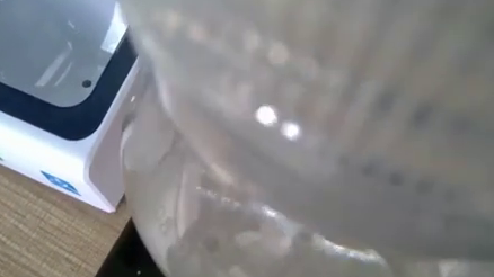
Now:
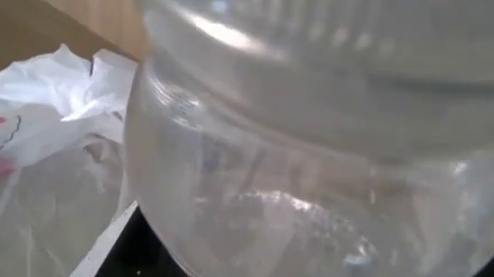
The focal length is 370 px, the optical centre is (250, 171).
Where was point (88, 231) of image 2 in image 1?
out of view
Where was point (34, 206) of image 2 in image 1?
out of view
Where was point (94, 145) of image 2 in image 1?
out of view
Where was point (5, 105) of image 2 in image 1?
out of view
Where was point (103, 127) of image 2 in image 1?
out of view
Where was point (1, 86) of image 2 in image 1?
out of view
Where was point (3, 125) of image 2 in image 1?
out of view
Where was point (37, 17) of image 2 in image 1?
out of view
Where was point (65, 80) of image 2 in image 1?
out of view
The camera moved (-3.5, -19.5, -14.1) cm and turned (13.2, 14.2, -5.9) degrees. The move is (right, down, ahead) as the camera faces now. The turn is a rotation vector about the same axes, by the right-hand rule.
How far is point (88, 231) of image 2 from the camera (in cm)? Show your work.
Same point in image 1: out of view, so can't triangulate
Depth by eye ≈ 39.0 cm
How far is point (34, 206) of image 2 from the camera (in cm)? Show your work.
Same point in image 1: out of view, so can't triangulate
Depth by eye ≈ 38.8 cm
